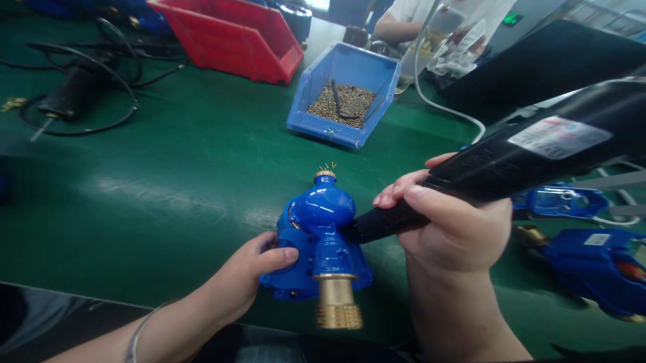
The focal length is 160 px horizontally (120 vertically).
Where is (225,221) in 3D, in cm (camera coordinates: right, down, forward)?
(-14.8, 8.1, 23.9)

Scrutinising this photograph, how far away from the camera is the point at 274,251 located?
142mm

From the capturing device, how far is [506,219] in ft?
0.342

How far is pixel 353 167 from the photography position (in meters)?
0.341

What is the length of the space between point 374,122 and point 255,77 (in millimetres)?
337

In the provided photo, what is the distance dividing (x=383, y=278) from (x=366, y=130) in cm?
31.3

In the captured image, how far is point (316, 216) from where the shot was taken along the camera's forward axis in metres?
0.180

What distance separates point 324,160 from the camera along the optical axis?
0.331m

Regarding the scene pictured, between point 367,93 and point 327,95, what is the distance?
103 mm

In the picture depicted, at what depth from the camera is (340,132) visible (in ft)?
1.022

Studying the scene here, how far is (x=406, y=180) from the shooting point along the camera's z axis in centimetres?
12.8

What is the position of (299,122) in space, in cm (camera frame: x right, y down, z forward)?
(-4.6, -14.9, 30.6)

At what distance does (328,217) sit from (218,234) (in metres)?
0.174

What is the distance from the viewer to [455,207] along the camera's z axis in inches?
3.58

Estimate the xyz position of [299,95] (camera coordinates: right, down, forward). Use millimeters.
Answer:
(-42, -201, 281)

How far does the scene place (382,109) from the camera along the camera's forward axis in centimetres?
28.5
